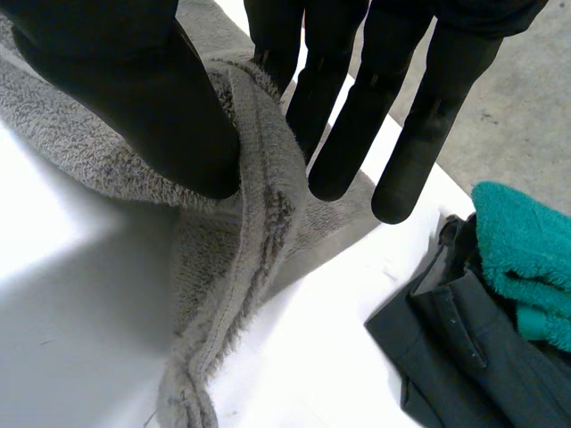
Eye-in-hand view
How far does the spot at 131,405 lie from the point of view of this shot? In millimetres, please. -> 149 millimetres.
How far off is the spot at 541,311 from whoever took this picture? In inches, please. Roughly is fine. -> 9 inches.
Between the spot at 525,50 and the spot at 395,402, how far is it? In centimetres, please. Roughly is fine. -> 54 centimetres.
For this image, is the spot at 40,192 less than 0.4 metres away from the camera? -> Yes.
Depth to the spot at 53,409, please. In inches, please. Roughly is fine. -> 5 inches.
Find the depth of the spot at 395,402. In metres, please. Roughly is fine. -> 0.24 metres.
